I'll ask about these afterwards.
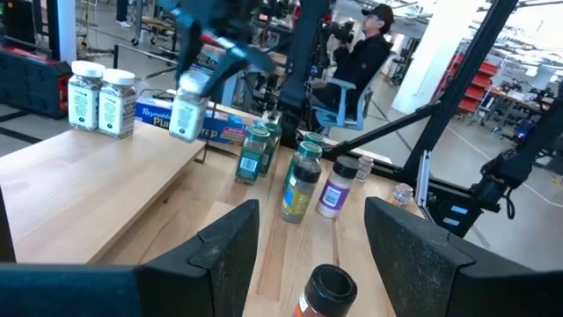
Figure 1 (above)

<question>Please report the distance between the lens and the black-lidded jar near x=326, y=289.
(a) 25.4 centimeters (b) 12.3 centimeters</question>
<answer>(a) 25.4 centimeters</answer>
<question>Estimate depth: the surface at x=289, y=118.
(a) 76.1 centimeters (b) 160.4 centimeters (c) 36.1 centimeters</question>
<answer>(a) 76.1 centimeters</answer>
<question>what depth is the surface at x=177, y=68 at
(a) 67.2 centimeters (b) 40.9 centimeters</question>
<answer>(b) 40.9 centimeters</answer>
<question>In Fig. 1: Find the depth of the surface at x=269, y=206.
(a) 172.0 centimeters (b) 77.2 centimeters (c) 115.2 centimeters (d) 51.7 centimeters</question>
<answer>(d) 51.7 centimeters</answer>
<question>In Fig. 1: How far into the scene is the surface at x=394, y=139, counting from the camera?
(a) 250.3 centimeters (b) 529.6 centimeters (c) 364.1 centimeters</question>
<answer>(c) 364.1 centimeters</answer>
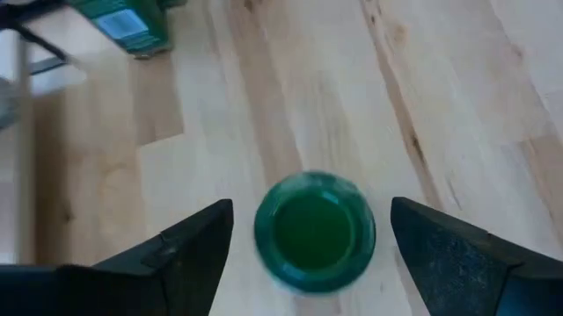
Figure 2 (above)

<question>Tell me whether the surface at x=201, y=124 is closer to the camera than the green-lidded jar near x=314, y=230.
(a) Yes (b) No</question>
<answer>(b) No</answer>
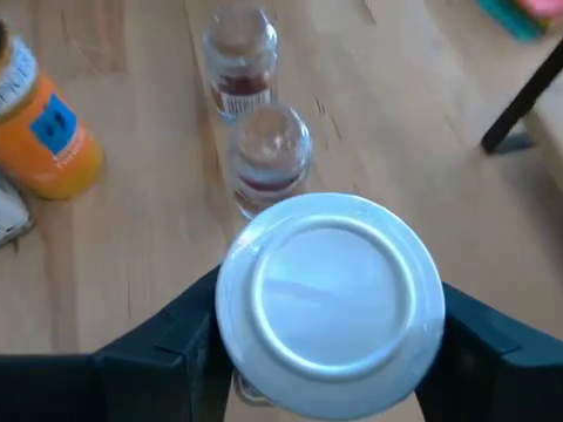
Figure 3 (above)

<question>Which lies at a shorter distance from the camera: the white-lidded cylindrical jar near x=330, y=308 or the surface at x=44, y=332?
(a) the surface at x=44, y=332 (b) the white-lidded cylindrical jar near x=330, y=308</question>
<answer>(b) the white-lidded cylindrical jar near x=330, y=308</answer>
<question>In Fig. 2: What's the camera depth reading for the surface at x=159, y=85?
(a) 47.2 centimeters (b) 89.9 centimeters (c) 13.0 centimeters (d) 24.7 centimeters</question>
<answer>(d) 24.7 centimeters</answer>
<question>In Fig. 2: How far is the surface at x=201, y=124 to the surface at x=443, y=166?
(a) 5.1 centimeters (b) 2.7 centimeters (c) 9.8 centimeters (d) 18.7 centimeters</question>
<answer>(d) 18.7 centimeters</answer>
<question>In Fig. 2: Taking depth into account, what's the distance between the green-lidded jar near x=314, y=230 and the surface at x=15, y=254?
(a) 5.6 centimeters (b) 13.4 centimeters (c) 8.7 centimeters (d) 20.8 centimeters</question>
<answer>(d) 20.8 centimeters</answer>
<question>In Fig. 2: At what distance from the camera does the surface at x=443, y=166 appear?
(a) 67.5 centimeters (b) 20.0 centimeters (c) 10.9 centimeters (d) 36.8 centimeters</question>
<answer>(b) 20.0 centimeters</answer>
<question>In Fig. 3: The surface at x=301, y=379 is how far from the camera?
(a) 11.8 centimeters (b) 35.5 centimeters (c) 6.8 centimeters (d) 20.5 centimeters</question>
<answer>(c) 6.8 centimeters</answer>
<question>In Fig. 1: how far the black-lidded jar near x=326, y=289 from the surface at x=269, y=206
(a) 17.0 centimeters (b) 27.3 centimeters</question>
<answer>(b) 27.3 centimeters</answer>
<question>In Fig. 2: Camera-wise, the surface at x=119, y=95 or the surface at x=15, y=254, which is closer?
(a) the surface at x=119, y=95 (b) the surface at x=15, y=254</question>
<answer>(b) the surface at x=15, y=254</answer>
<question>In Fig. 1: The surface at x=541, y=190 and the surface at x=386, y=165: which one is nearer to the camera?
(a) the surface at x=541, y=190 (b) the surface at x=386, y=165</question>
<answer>(b) the surface at x=386, y=165</answer>
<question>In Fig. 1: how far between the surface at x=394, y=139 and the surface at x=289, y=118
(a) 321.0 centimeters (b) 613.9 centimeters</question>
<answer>(a) 321.0 centimeters</answer>
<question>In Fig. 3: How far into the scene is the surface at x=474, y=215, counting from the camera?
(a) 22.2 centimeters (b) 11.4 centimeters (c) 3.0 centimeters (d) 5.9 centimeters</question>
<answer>(a) 22.2 centimeters</answer>
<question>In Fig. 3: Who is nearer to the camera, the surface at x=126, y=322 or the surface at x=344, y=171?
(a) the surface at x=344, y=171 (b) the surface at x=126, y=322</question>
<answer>(b) the surface at x=126, y=322</answer>
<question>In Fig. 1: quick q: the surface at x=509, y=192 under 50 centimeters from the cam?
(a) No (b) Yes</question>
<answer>(a) No</answer>
